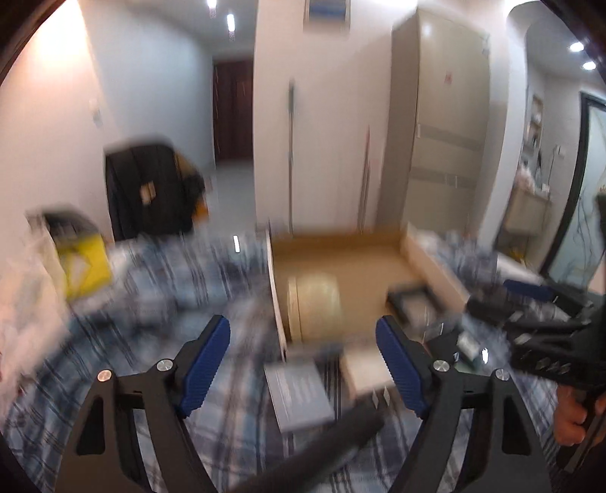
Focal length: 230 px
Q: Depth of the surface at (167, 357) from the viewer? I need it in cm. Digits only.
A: 21.3
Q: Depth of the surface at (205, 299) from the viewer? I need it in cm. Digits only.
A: 28.1
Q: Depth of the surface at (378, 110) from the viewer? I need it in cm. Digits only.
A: 134.6
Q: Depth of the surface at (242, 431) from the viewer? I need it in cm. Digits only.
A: 15.0
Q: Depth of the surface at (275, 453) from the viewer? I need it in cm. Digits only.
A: 14.2
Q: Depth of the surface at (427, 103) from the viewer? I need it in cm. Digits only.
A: 90.8
